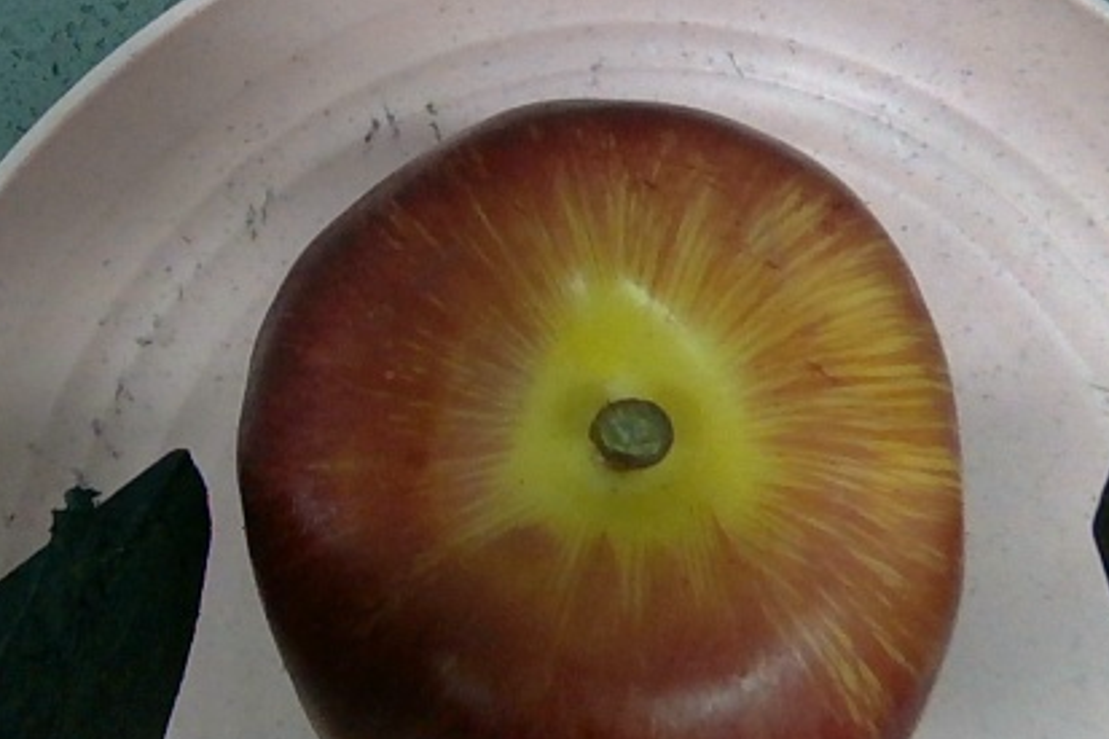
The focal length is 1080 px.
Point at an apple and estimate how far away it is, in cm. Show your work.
Position in the image: (602, 474)
Edges: (243, 498), (959, 498)
Size in pixels = 959 - 243 = 716 px
True size ≈ 6.3 cm
Depth = focal length × true size / size in pixels = 1080 × 6.3 / 716 = 9.5 cm
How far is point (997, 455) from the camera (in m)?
0.167
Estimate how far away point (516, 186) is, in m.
0.099
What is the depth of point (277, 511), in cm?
9.3
